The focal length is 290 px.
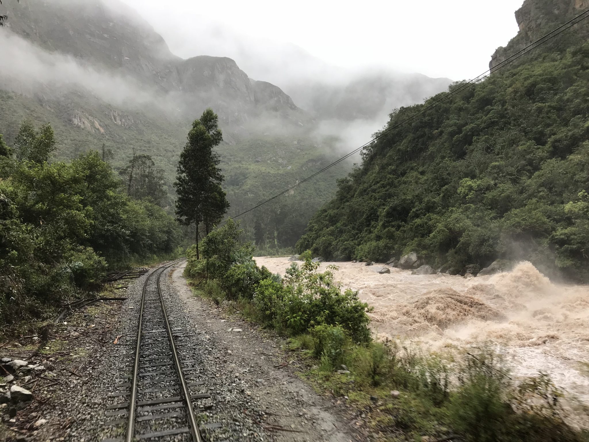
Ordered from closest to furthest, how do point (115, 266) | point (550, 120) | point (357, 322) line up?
point (357, 322) < point (115, 266) < point (550, 120)

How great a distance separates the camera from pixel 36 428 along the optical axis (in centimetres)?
399

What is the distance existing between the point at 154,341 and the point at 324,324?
460 centimetres

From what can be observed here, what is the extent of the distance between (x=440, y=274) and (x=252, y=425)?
25052mm

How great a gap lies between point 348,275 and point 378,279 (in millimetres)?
4091

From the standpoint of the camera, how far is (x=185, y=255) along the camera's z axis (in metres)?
54.5

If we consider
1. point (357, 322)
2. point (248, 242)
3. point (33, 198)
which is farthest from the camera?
point (248, 242)

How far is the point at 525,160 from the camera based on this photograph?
28.1 metres

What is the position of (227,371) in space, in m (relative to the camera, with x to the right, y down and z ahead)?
(-1.40, 3.13, 6.11)

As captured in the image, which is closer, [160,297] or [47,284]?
[47,284]

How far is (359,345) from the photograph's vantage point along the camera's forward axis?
23.8 feet

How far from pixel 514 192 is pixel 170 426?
3049 cm

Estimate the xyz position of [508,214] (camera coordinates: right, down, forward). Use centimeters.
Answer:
(1740, -55, 2375)

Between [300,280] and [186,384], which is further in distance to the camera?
[300,280]

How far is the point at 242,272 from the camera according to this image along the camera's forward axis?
13.5 meters

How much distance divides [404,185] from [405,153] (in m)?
8.44

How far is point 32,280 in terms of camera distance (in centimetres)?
923

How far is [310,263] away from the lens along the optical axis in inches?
400

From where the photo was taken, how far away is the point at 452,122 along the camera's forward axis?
41.0m

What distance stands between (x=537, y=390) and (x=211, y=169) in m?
22.8

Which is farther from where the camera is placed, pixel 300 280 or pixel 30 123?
pixel 30 123

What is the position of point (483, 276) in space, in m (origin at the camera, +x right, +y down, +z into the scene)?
(14.19, 4.13, 21.94)

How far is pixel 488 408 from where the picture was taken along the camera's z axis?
364 centimetres
